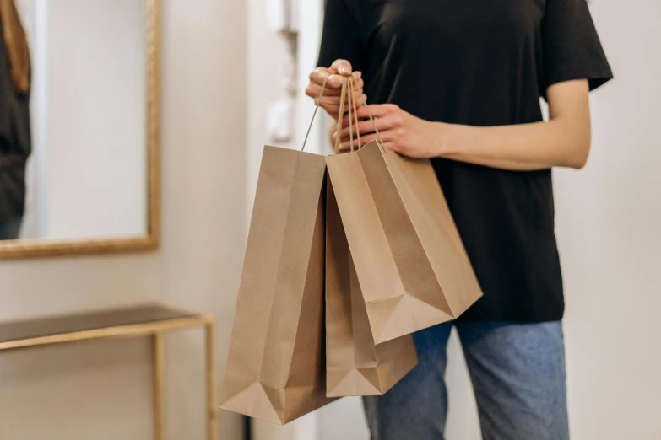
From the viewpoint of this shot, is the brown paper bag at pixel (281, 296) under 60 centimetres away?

no

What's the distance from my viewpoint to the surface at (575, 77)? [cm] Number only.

97.3

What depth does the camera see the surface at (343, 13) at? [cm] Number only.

111.0

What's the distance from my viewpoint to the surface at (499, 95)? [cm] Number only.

101.0

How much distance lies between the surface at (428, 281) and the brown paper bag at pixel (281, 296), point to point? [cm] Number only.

18.8

